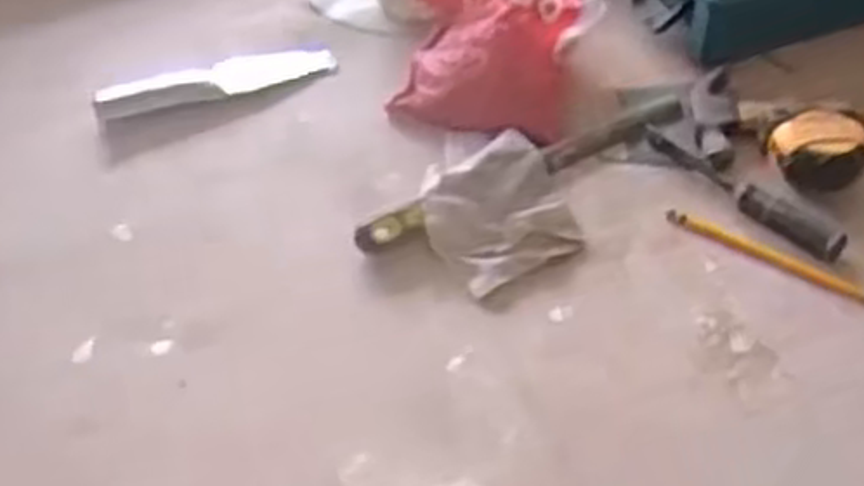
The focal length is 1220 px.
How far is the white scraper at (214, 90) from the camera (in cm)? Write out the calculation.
Edges: (94, 108), (334, 56)
Actual span ≈ 20.0 cm
Span in pixels = √((334 − 94)² + (108 − 56)²) = 246 px
Distance from the camera = focal length × actual span / span in pixels = 1220 × 20.0 / 246 = 99.2 cm
